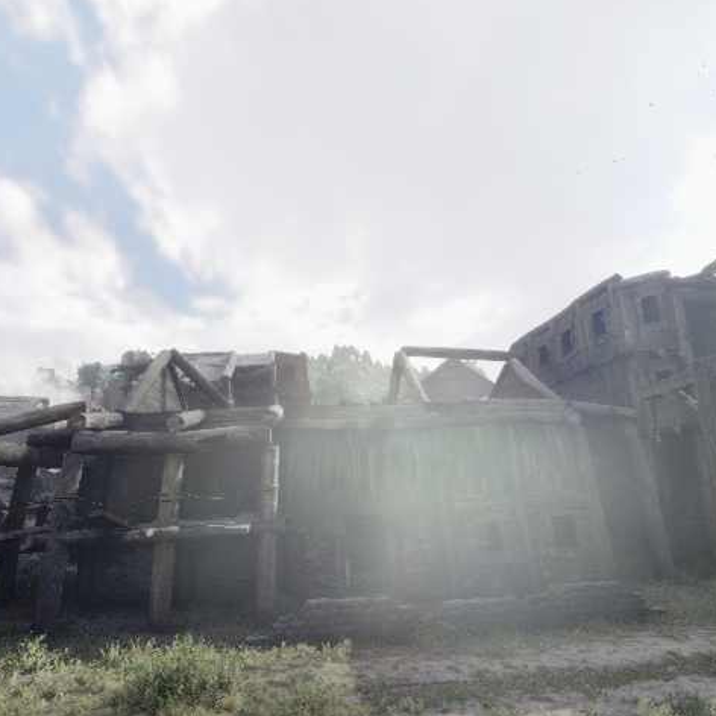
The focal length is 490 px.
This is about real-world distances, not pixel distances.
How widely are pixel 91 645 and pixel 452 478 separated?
9720mm

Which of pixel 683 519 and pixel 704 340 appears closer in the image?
pixel 683 519

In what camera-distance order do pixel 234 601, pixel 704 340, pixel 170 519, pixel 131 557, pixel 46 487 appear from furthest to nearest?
1. pixel 46 487
2. pixel 704 340
3. pixel 131 557
4. pixel 234 601
5. pixel 170 519

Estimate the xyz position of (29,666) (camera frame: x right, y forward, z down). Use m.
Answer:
(-5.39, 7.96, 5.14)

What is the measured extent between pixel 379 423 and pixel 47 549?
342 inches

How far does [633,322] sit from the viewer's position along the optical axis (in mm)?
17049

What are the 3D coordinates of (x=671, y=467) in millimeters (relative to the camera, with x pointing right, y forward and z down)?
(12236, 17682, 4351)

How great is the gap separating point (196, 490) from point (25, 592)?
483cm

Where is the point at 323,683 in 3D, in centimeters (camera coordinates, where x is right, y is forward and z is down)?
(-54, 733, 523)

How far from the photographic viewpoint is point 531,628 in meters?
9.92

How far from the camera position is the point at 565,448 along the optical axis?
14.9 meters

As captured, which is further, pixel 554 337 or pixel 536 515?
pixel 554 337

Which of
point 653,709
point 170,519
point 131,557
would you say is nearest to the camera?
point 653,709

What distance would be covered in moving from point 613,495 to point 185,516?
17.4 metres

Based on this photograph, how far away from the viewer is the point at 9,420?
1204 cm

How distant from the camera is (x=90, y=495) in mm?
13429

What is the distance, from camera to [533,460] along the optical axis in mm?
14722

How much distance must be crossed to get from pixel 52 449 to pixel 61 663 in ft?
27.4

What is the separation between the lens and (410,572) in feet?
43.8

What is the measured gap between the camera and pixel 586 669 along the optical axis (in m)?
7.29

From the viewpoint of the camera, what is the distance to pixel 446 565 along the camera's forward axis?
13.5 m

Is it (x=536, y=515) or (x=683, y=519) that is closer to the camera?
(x=536, y=515)

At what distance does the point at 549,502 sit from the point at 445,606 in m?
6.04
